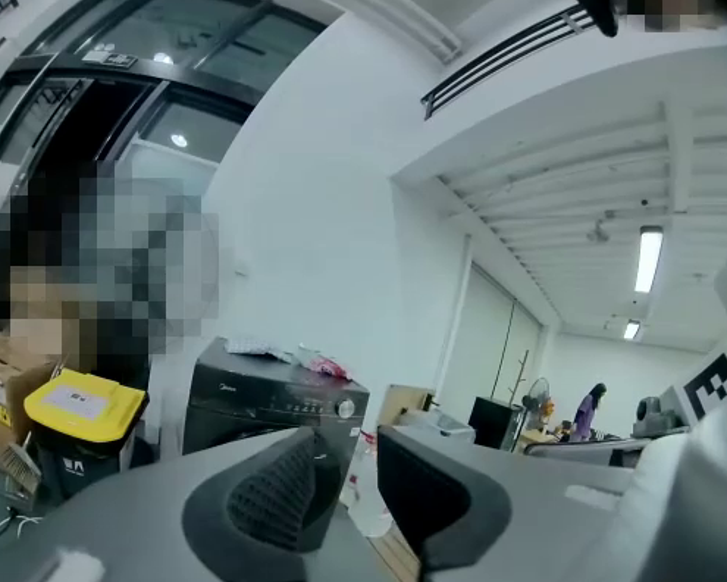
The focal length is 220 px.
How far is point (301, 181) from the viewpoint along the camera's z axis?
4.551 ft

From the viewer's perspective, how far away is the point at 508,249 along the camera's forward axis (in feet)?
8.855

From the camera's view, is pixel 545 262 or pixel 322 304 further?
pixel 545 262

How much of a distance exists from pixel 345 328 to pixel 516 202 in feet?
6.624

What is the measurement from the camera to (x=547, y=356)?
4022 mm

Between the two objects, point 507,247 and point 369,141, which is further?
point 507,247

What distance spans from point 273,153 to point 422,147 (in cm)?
104.5

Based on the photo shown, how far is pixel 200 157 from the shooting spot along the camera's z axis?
4.259ft

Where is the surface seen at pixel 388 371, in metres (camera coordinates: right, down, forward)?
(0.209, 0.649, 1.724)

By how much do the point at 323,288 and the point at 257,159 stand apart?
3.099ft

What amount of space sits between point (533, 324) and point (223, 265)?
17.021ft

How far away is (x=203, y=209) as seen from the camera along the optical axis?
1071 millimetres

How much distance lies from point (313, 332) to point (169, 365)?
2.949 ft

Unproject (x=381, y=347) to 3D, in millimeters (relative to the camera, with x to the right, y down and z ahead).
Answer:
(141, 440, 1690)

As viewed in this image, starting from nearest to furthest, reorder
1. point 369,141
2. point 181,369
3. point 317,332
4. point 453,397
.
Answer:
point 181,369, point 317,332, point 369,141, point 453,397

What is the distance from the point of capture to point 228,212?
1148mm

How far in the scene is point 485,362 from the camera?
2877 mm

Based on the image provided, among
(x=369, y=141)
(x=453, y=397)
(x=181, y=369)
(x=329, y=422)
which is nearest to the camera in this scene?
(x=329, y=422)

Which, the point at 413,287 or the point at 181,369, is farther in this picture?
the point at 413,287

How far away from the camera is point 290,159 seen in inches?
52.95

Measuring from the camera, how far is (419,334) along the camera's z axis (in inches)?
75.27

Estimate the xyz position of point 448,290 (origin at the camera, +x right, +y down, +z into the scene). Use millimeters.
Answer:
(844, -18, 2145)

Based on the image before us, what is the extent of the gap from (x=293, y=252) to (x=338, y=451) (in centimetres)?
113.1
